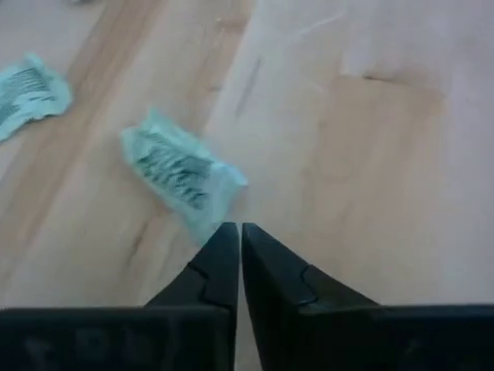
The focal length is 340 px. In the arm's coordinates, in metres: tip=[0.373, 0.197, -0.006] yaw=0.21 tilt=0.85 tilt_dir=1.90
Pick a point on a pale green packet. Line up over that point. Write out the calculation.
Pale green packet: pixel (197, 183)
Spot straight below the gripper: (247, 244)
Offset right in the image ≈ -0.016 m
Offset up in the image ≈ 0.020 m
Image right, in the arm's axes = (cos(yaw), sin(yaw)) = (cos(0.21), sin(0.21)) = (0.978, 0.208)
Image up, in the arm's axes = (-sin(yaw), cos(yaw)) = (-0.208, 0.978)
Move = offset right × image right + offset up × image up = -0.016 × (0.978, 0.208) + 0.020 × (-0.208, 0.978) = (-0.020, 0.016) m
Goal = tip + move = (0.373, 0.197) + (-0.020, 0.016) = (0.353, 0.213) m
Length of the move = √((-0.020)² + 0.016²) = 0.026 m
Lined up already (within 0.02 m)? 0.026 ≥ 0.02, so no
